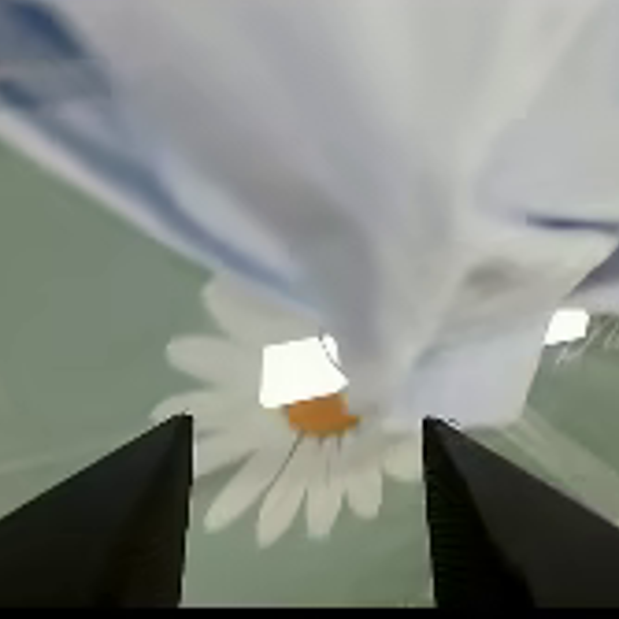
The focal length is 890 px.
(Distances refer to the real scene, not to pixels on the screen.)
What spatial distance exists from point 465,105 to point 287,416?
4.24 inches

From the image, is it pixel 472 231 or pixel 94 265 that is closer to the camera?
pixel 94 265

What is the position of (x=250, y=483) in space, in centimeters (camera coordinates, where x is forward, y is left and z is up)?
(28.1, 1.9, -5.5)

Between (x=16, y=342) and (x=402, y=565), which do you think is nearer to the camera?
(x=16, y=342)

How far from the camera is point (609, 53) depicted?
27.5cm

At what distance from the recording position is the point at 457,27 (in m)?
0.24

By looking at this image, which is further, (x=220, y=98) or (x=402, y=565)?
(x=402, y=565)

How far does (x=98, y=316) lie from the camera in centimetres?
23.1

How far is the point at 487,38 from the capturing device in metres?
0.25

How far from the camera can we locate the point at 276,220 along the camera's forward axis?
243mm

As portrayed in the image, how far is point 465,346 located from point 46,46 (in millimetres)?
167

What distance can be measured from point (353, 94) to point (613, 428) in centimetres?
19.8

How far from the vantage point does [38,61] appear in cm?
19.7

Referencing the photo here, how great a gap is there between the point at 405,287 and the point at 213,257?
6.7 cm

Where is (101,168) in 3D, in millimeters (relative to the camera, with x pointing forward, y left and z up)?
(214, 50, 34)

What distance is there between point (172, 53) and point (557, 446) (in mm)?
222

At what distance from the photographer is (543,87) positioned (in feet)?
0.88

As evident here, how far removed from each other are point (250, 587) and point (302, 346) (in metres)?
0.09

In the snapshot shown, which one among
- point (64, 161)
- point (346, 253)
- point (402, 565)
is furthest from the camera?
point (402, 565)

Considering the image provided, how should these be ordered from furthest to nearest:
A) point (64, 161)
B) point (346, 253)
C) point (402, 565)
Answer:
1. point (402, 565)
2. point (346, 253)
3. point (64, 161)

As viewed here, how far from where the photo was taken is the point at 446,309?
0.29 m

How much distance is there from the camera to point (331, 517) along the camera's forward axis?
30.6 cm

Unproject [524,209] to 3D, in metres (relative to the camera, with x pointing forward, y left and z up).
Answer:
(0.286, -0.069, 0.032)
